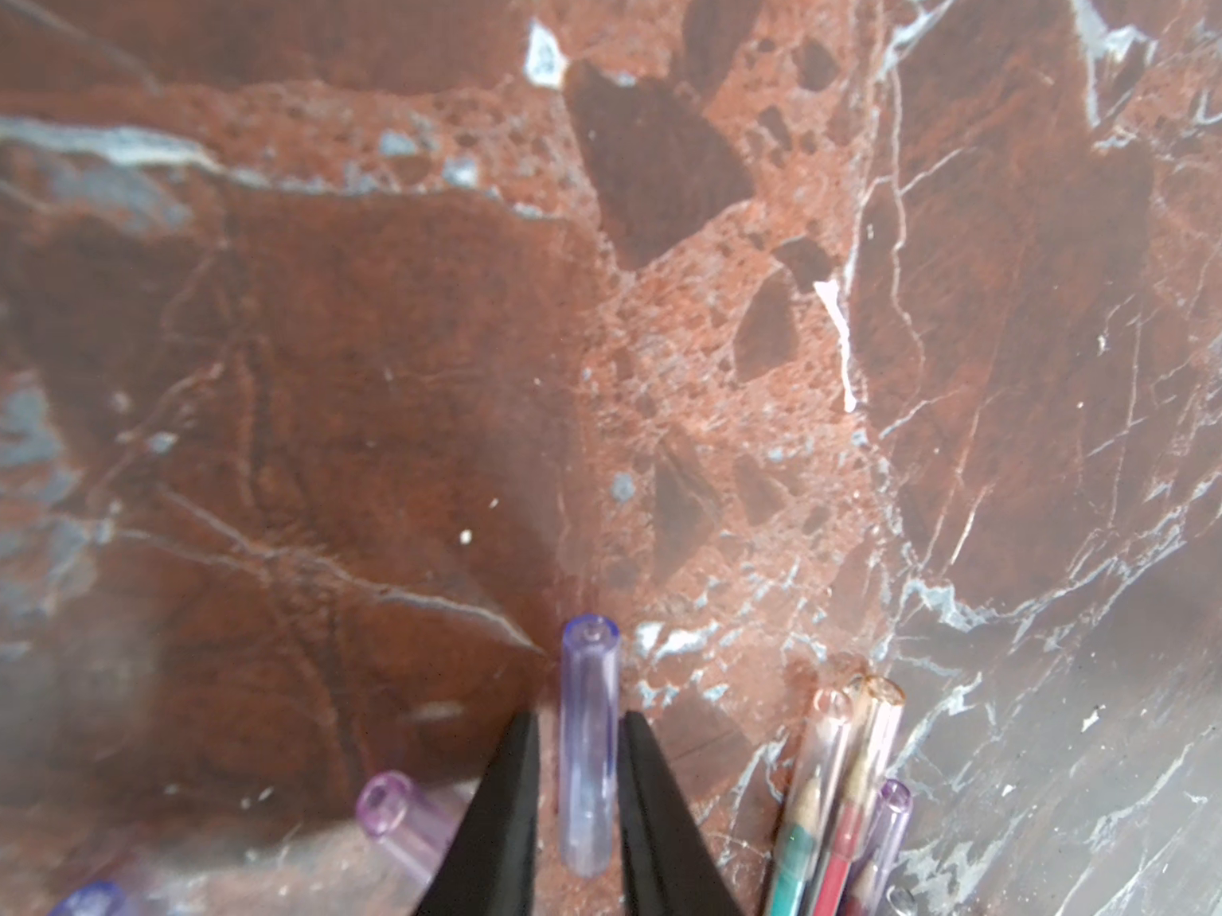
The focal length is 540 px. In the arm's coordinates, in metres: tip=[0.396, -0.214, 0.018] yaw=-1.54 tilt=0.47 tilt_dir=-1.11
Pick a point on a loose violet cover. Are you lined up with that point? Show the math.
Loose violet cover: pixel (590, 671)
Going straight down, the gripper lands at: (575, 736)
Error right in the picture ~ 0.002 m
Error up in the picture ~ 0.012 m
Picture right, in the arm's axes = (cos(yaw), sin(yaw)) = (cos(-1.54), sin(-1.54)) = (0.031, -1.000)
Picture up, in the arm's axes = (-sin(yaw), cos(yaw)) = (1.000, 0.031)
Move = error right * picture right + error up * picture up = 0.002 * (0.031, -1.000) + 0.012 * (1.000, 0.031) = (0.012, -0.002) m
Target = tip + move = (0.396, -0.214) + (0.012, -0.002) = (0.408, -0.216) m
Distance to move = sqrt(0.012**2 + (-0.002)**2) = 0.012 m
Lined up (within 0.02 m)? 0.012 < 0.02, so yes
